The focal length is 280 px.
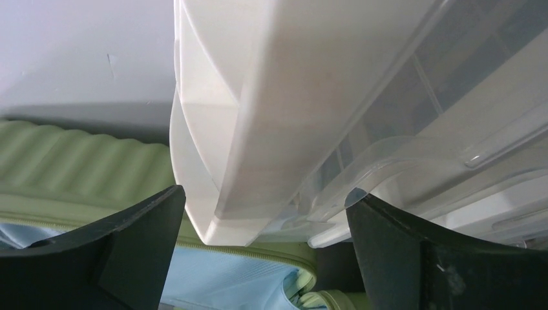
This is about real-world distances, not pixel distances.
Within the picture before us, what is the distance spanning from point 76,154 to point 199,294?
314 mm

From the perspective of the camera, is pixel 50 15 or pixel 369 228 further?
pixel 50 15

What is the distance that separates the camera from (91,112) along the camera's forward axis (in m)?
0.291

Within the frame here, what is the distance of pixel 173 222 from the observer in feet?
0.428

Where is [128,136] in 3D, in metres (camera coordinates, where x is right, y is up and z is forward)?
(-0.162, 0.025, 0.317)

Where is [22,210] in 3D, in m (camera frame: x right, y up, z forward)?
(-0.196, -0.041, 0.219)

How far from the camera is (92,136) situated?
283mm

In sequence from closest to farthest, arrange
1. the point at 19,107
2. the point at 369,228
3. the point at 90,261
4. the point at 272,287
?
the point at 90,261 < the point at 369,228 < the point at 19,107 < the point at 272,287

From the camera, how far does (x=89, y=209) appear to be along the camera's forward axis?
22.6cm

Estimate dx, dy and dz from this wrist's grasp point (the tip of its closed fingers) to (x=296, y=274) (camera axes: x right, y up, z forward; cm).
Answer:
(2.8, -9.5, 12.3)

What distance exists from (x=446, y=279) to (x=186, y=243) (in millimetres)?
198

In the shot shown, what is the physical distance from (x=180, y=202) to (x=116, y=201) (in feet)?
0.413

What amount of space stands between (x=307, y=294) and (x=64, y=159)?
25.6 centimetres

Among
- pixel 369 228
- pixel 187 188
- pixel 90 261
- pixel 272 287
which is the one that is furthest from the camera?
pixel 272 287

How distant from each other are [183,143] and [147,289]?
0.456 ft

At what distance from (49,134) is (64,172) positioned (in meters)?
0.059

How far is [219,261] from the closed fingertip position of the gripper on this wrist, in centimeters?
21.7

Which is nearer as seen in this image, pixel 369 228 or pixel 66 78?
pixel 369 228

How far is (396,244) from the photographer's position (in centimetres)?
9.3

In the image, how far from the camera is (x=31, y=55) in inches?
9.59

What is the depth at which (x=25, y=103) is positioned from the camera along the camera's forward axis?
11.04 inches

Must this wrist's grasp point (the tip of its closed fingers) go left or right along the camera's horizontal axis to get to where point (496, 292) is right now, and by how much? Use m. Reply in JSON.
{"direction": "right", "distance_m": 0.047}

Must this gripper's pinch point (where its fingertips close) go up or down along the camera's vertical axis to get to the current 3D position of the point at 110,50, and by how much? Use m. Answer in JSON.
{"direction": "up", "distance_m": 0.112}

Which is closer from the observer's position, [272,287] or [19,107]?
[19,107]

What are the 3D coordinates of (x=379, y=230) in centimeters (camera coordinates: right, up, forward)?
(4.2, -2.8, 10.7)

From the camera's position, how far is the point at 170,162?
0.272 m

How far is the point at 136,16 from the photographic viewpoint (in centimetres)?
22.3
